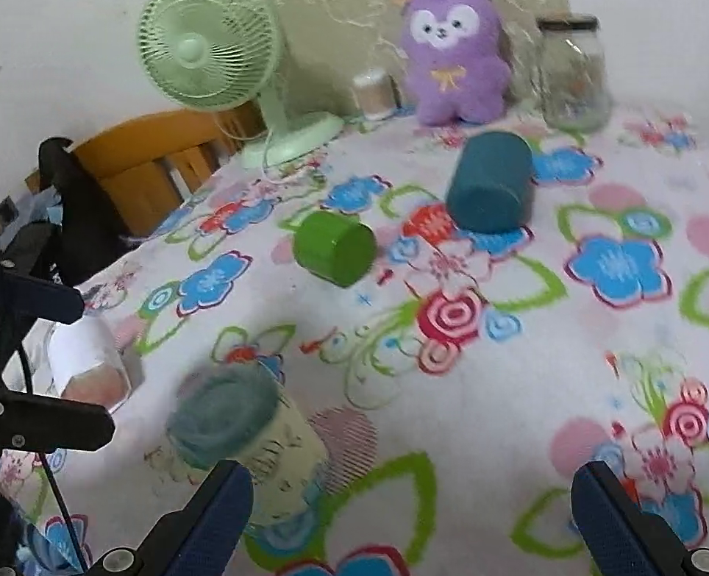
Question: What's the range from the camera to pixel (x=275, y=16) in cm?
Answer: 50.2

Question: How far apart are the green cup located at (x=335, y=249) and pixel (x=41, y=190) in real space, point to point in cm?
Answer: 124.3

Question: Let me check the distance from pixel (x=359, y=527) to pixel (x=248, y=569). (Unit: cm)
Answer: 6.7

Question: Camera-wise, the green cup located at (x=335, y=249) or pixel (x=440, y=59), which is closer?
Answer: green cup located at (x=335, y=249)

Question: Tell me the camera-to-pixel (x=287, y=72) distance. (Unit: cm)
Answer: 73.5

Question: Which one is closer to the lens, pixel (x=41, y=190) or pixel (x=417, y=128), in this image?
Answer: pixel (x=417, y=128)

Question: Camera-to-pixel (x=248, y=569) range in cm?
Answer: 20.4

